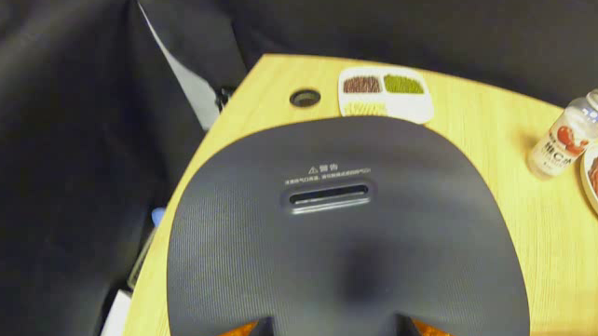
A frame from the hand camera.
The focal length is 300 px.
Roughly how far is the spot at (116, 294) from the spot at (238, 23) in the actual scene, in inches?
41.3

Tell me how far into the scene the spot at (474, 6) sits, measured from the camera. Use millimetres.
382

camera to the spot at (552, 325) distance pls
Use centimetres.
22.0

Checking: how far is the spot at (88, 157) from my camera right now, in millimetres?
668

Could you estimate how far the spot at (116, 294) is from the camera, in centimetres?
82.2

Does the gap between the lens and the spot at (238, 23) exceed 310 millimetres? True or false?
true

